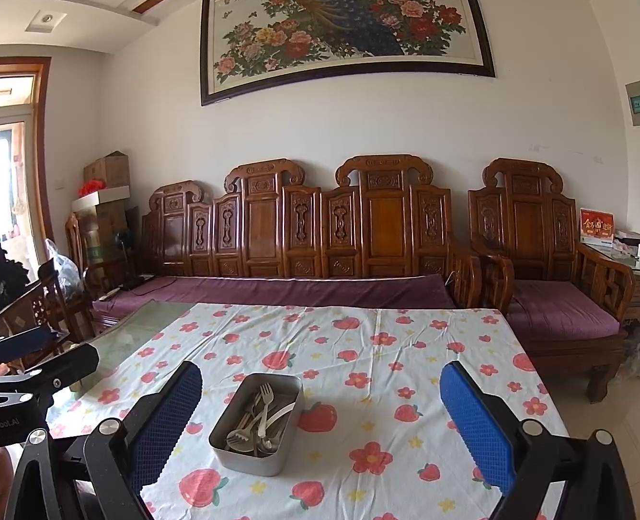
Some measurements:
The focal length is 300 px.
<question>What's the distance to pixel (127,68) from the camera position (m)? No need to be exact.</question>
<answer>1.7</answer>
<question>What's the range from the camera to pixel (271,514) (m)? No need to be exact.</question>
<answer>0.3</answer>
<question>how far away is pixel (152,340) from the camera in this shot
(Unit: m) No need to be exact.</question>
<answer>0.8</answer>
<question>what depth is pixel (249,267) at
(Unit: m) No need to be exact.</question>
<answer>1.7</answer>
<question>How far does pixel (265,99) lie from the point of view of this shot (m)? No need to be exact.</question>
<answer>1.6</answer>
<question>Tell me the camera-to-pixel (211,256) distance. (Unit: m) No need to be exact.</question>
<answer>1.8</answer>
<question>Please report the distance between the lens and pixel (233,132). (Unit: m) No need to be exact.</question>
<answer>1.7</answer>
